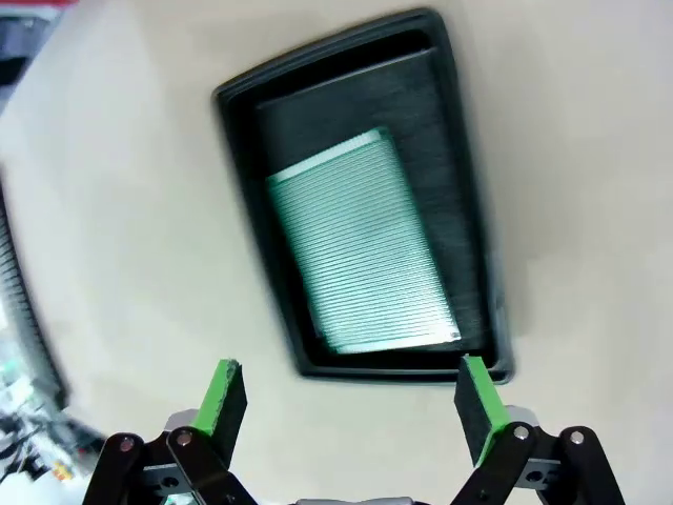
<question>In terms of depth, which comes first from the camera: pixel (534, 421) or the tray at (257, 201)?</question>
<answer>pixel (534, 421)</answer>
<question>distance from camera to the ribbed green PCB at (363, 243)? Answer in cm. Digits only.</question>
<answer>21.1</answer>
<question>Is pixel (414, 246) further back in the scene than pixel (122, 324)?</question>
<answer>no</answer>
